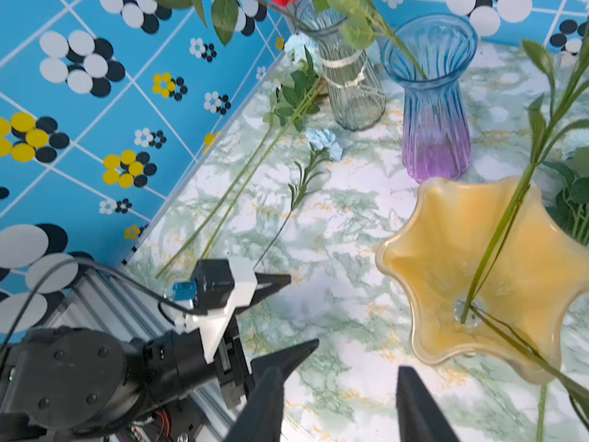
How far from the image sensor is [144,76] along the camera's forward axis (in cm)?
64.5

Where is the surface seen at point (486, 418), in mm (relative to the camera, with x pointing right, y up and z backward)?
(224, -212, -366)

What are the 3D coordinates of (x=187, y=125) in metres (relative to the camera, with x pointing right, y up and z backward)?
(-0.233, 0.203, -0.748)

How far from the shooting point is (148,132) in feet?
2.27

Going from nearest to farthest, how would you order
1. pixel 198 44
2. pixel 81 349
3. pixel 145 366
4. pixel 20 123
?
pixel 81 349 < pixel 145 366 < pixel 20 123 < pixel 198 44

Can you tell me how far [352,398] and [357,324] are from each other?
8.6 centimetres

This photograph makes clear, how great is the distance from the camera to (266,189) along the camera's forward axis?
623mm

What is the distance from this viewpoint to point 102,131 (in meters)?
0.63

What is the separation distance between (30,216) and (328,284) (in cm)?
51.7

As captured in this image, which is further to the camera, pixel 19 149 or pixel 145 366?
pixel 19 149

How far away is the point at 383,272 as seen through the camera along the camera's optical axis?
0.26 meters

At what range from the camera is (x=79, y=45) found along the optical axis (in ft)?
1.82

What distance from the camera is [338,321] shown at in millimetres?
475

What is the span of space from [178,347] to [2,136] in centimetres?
46.0

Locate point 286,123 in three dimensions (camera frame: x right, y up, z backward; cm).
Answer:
(-1.0, 18.3, -64.3)

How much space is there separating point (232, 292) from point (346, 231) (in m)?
0.29

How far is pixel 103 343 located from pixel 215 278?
0.293 feet

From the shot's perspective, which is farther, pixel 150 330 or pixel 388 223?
pixel 150 330

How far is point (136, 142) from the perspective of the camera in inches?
26.85

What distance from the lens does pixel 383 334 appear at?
0.44m

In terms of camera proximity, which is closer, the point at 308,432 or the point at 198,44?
the point at 308,432

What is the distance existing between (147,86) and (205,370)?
54.5 centimetres

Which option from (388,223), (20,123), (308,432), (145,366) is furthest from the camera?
(20,123)
